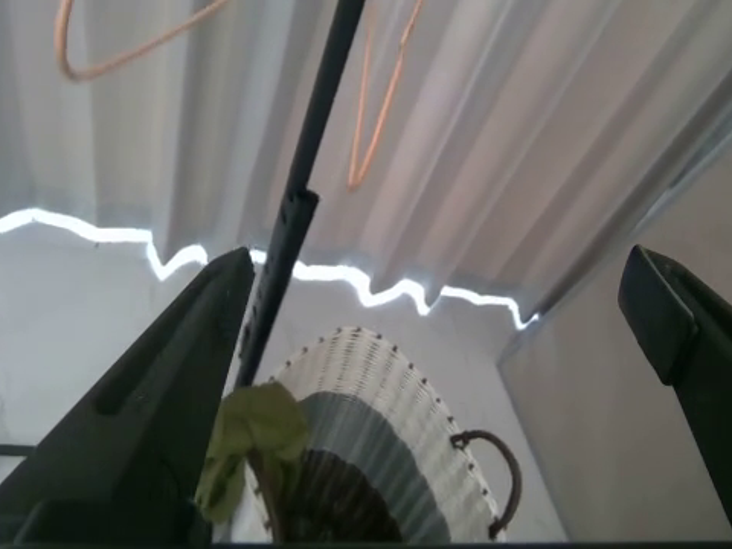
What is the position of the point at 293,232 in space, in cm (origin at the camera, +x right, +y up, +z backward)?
(-7.6, 4.5, -53.0)

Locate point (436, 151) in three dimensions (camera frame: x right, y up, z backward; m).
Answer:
(0.180, 0.309, -1.230)

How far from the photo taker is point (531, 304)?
1655mm

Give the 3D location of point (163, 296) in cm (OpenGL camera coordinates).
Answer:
(-50.7, -5.6, -127.7)

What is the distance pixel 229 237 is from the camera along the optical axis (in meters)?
1.320

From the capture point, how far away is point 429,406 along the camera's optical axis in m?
0.785

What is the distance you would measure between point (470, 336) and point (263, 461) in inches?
44.29

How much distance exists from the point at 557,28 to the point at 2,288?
4.461 feet

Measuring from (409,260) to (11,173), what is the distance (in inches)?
40.27

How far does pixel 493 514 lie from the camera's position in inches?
26.22

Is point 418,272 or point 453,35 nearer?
point 453,35

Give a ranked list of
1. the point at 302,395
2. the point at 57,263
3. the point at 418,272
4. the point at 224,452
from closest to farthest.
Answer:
the point at 224,452 < the point at 302,395 < the point at 57,263 < the point at 418,272

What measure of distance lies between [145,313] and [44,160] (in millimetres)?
429

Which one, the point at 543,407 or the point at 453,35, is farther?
the point at 543,407

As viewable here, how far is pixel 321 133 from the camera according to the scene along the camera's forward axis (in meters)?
0.482

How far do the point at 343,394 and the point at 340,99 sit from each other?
66.6 cm

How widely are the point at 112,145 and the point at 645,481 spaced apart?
1452 mm

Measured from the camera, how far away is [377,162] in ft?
4.150

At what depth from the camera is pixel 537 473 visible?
4.272ft

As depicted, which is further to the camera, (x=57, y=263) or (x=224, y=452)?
(x=57, y=263)

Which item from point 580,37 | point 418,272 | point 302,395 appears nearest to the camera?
point 302,395

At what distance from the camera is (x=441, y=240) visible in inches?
56.82

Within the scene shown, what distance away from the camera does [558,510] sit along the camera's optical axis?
1.230 m
